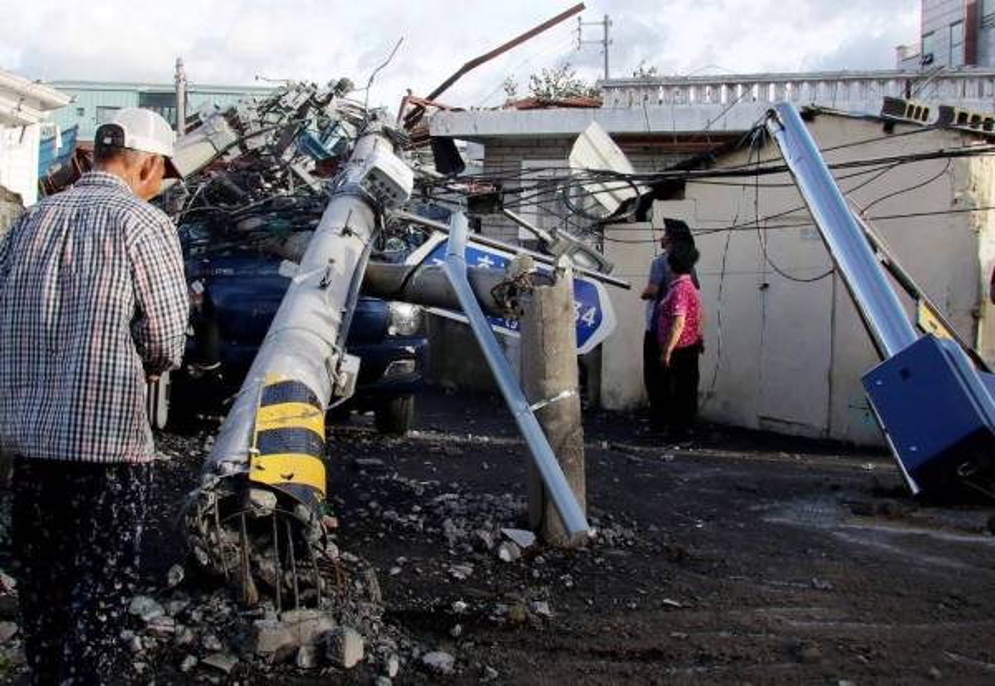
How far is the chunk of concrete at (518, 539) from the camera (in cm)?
561.3
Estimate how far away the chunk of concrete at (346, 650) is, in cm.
411.3
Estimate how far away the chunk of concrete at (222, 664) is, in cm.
407.4
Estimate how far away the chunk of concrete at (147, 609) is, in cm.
443.4
